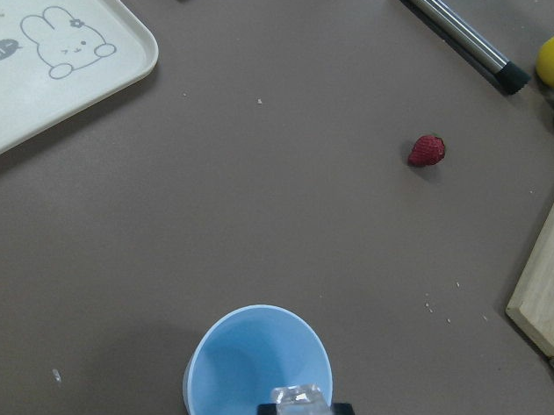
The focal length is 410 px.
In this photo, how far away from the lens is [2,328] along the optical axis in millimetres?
244

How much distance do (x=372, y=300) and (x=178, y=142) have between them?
0.207m

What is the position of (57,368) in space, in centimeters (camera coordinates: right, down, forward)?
(-13.3, 9.8, 24.6)

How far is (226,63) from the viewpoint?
1.258ft

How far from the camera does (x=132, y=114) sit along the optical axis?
0.329 m

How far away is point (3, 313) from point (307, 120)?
0.937 feet

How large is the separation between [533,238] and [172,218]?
0.381 metres

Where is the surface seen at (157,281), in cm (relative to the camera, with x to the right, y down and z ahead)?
(-8.4, 5.2, 28.6)

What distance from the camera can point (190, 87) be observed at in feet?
1.177

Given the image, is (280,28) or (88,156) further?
(280,28)

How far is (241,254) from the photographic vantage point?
12.44 inches

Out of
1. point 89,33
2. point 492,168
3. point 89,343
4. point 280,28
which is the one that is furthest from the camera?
point 492,168

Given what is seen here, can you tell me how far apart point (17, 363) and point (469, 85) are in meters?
0.533

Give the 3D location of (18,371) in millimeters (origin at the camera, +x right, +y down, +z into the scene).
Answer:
(-152, 97, 239)

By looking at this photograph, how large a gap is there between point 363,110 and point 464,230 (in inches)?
6.22

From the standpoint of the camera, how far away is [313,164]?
0.375m

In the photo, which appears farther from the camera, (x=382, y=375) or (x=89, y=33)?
(x=89, y=33)

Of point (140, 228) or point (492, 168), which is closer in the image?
point (140, 228)

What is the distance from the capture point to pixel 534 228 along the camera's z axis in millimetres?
448

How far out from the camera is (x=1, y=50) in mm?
309

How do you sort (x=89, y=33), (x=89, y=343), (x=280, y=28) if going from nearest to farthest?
(x=89, y=343)
(x=89, y=33)
(x=280, y=28)

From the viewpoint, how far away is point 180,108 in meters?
0.347

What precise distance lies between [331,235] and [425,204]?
0.116 m
